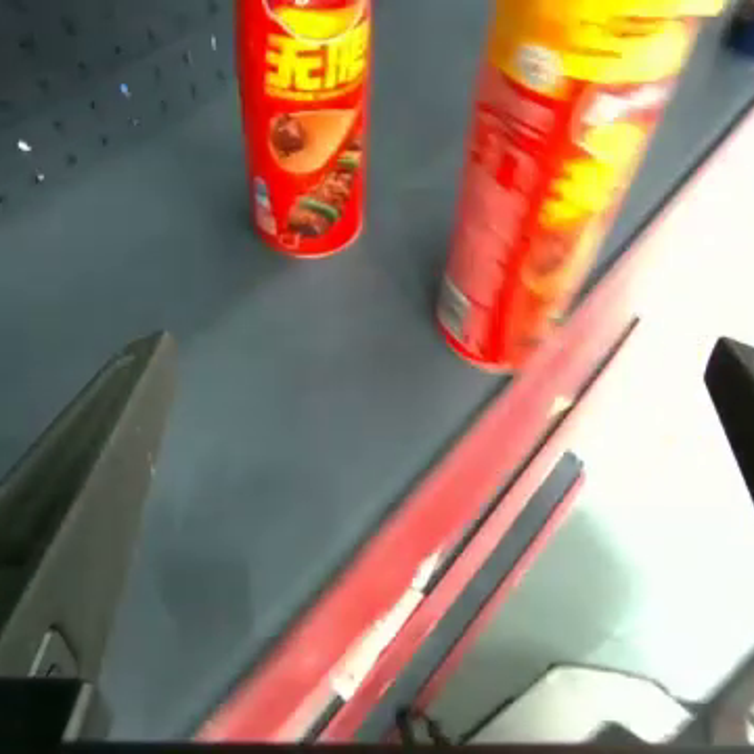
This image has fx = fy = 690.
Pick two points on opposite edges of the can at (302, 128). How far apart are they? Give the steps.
True size ≈ 5.8 cm
Opposite edges: (244, 128), (365, 128)
Size in the image = 365 − 244 = 121 px
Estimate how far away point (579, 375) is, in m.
0.391
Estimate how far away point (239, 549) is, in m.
0.303
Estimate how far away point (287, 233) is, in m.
0.382
